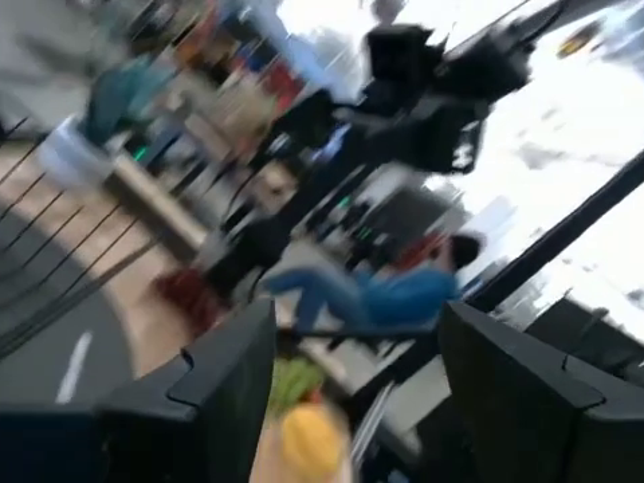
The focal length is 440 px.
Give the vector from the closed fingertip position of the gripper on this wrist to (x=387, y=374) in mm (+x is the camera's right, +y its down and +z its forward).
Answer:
(111, 230, 703)

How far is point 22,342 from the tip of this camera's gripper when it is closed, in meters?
0.414

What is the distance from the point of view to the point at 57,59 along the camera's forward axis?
128.89 inches

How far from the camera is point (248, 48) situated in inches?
178.17

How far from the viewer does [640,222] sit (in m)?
3.172

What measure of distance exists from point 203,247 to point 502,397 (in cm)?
79.4

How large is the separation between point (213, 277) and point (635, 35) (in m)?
2.262

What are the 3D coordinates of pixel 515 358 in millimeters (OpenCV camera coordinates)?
(33, 20, 73)

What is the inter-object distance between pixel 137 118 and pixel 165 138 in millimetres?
1142

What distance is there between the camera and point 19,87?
2535 mm

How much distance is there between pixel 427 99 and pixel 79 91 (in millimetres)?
3463

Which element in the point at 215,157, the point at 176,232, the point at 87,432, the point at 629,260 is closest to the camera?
the point at 87,432

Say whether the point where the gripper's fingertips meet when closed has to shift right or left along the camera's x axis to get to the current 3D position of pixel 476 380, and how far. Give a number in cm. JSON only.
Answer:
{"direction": "right", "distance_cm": 1.9}

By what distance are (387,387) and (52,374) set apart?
1.878 ft

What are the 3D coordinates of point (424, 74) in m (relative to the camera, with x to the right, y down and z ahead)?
(0.100, -0.163, 0.424)

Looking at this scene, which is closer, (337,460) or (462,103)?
(462,103)

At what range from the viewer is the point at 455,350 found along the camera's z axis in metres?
0.094

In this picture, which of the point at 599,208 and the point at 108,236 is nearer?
the point at 108,236

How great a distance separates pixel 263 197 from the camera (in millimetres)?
1688

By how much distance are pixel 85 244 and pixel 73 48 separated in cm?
402.3

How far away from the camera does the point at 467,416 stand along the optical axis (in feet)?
0.290

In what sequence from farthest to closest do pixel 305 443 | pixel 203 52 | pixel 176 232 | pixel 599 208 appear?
pixel 203 52
pixel 176 232
pixel 599 208
pixel 305 443

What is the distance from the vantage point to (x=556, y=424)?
0.201 ft

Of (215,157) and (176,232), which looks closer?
(176,232)

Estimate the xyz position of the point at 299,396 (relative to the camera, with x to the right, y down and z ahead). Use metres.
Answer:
(-0.034, 0.237, 0.662)

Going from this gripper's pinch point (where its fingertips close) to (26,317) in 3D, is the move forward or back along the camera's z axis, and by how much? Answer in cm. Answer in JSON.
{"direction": "forward", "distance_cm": 31.2}

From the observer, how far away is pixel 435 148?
402mm
